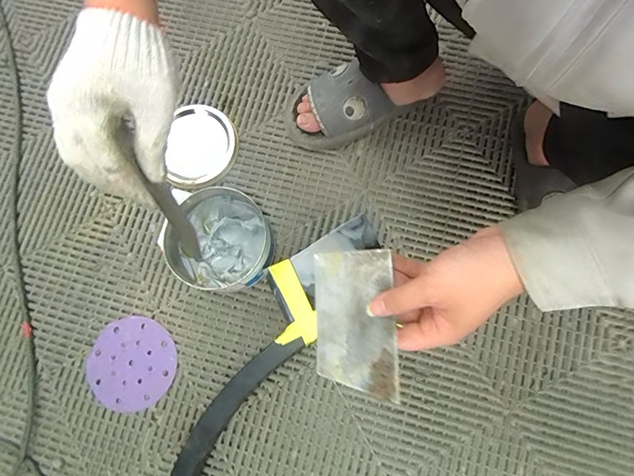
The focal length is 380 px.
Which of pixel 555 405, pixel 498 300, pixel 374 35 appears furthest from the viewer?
pixel 555 405

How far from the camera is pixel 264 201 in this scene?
656mm

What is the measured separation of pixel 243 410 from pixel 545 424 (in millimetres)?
433

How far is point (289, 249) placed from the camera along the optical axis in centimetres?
63.5

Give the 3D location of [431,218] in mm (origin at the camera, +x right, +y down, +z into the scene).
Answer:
(187, -31, 623)

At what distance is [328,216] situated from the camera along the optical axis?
64.1cm

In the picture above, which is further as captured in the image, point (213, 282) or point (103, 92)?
point (213, 282)

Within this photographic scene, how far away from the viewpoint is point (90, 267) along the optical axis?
64.6 cm

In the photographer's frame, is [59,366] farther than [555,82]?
Yes

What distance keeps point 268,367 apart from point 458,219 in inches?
14.65

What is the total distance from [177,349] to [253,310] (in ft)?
0.439

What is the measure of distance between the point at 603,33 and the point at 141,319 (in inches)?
25.52

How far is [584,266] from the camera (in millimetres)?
260

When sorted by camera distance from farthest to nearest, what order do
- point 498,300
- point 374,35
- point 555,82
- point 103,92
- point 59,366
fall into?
point 59,366 → point 374,35 → point 498,300 → point 103,92 → point 555,82

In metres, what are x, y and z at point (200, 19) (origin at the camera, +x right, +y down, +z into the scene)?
(-0.218, -0.410, 0.720)

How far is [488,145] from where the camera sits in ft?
2.057

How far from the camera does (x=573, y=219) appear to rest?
0.873 feet

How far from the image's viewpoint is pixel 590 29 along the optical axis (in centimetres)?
18.2

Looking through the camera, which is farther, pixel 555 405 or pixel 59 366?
pixel 59 366

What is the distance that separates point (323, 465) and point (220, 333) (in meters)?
0.248

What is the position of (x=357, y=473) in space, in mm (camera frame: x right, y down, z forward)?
(58, 338, 551)

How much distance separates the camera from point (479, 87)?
644mm

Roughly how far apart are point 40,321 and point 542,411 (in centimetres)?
77.8
